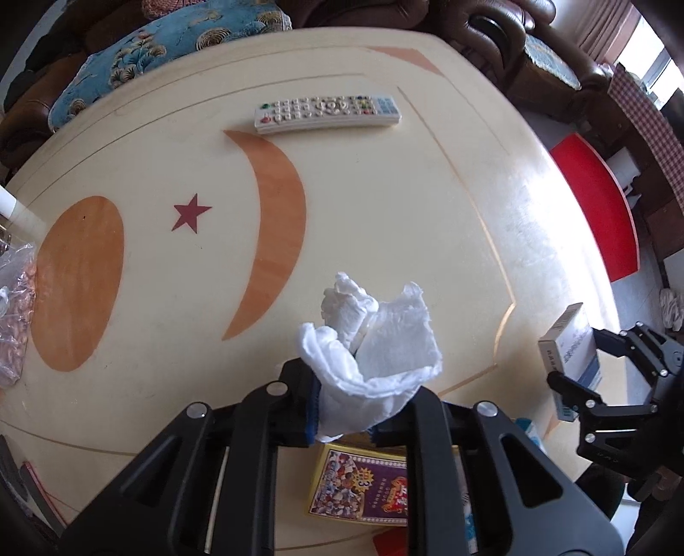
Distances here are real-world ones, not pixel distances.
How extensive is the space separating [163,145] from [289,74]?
0.18 m

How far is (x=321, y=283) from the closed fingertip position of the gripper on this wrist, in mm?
62

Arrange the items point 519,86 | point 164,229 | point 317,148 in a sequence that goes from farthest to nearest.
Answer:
1. point 519,86
2. point 317,148
3. point 164,229

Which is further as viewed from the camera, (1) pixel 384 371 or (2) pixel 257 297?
(2) pixel 257 297

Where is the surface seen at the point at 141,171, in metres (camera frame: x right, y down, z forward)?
(-0.211, -0.109, 0.200)

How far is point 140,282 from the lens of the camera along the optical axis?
0.17 m

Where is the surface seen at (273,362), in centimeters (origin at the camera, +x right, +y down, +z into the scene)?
(-4.6, 5.8, 16.4)

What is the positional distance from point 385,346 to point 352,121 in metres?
0.22

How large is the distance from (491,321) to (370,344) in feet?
0.49

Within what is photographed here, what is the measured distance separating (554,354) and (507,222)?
0.13 meters

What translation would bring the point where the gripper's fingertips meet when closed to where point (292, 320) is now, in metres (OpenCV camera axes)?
(-0.033, -0.004, 0.043)

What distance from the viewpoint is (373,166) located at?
0.715ft

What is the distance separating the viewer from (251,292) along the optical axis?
0.18m

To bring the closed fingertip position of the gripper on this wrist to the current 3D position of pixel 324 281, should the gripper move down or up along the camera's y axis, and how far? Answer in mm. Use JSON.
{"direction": "up", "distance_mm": 31}

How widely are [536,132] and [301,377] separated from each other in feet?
5.48

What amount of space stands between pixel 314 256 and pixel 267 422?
13.7 cm

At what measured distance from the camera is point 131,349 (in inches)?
6.01

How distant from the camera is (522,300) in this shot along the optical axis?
19.5 cm

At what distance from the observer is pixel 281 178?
0.676 ft

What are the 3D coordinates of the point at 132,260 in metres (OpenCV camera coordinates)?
(-0.181, -0.013, 0.173)

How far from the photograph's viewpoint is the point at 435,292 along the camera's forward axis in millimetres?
189

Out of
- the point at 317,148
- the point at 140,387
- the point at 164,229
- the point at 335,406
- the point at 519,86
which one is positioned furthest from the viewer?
the point at 519,86

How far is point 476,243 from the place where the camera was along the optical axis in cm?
20.6

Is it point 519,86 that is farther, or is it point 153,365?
point 519,86

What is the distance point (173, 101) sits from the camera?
9.25 inches

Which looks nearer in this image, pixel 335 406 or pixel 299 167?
pixel 335 406

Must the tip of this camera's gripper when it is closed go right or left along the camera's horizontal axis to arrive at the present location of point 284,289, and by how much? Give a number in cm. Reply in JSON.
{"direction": "left", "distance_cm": 4.0}
